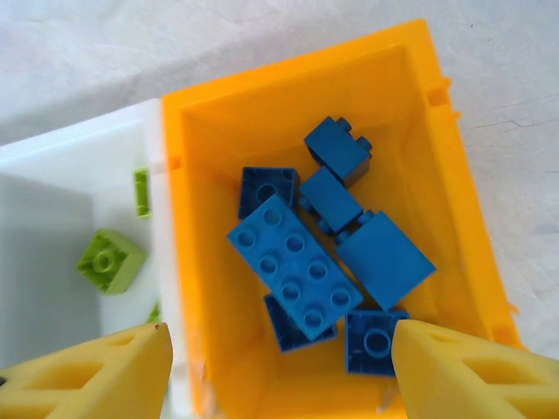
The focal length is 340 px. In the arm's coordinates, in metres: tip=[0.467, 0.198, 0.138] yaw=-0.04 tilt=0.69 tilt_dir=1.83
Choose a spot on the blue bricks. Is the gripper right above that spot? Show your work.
Blue bricks: pixel (293, 257)
Where the gripper would land: (316, 313)
Gap right in the image ≈ -0.010 m
Gap up in the image ≈ 0.026 m
Image right, in the arm's axes = (cos(yaw), sin(yaw)) = (cos(-0.04), sin(-0.04)) = (0.999, -0.040)
Image up, in the arm's axes = (-sin(yaw), cos(yaw)) = (0.040, 0.999)
Move = gap right · image right + gap up · image up = -0.010 · (0.999, -0.040) + 0.026 · (0.040, 0.999) = (-0.009, 0.026) m
Goal = tip + move = (0.467, 0.198) + (-0.009, 0.026) = (0.458, 0.224) m
Length of the move = √((-0.009)² + 0.026²) = 0.028 m
Lined up (within 0.02 m)? 0.028 ≥ 0.02, so no
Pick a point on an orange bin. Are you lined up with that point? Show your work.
Orange bin: pixel (288, 87)
Where the gripper would land: (316, 313)
Gap right in the image ≈ -0.006 m
Gap up in the image ≈ 0.102 m
Image right, in the arm's axes = (cos(yaw), sin(yaw)) = (cos(-0.04), sin(-0.04)) = (0.999, -0.040)
Image up, in the arm's axes = (-sin(yaw), cos(yaw)) = (0.040, 0.999)
Move = gap right · image right + gap up · image up = -0.006 · (0.999, -0.040) + 0.102 · (0.040, 0.999) = (-0.002, 0.102) m
Goal = tip + move = (0.467, 0.198) + (-0.002, 0.102) = (0.465, 0.300) m
Length of the move = √((-0.002)² + 0.102²) = 0.102 m
Lined up (within 0.02 m)? 0.102 ≥ 0.02, so no
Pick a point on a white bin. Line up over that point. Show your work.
White bin: pixel (52, 148)
Where the gripper would land: (316, 313)
Gap right in the image ≈ -0.130 m
Gap up in the image ≈ 0.084 m
Image right, in the arm's axes = (cos(yaw), sin(yaw)) = (cos(-0.04), sin(-0.04)) = (0.999, -0.040)
Image up, in the arm's axes = (-sin(yaw), cos(yaw)) = (0.040, 0.999)
Move = gap right · image right + gap up · image up = -0.130 · (0.999, -0.040) + 0.084 · (0.040, 0.999) = (-0.127, 0.089) m
Goal = tip + move = (0.467, 0.198) + (-0.127, 0.089) = (0.340, 0.287) m
Length of the move = √((-0.127)² + 0.089²) = 0.155 m
Lined up already (within 0.02 m)? 0.155 ≥ 0.02, so no
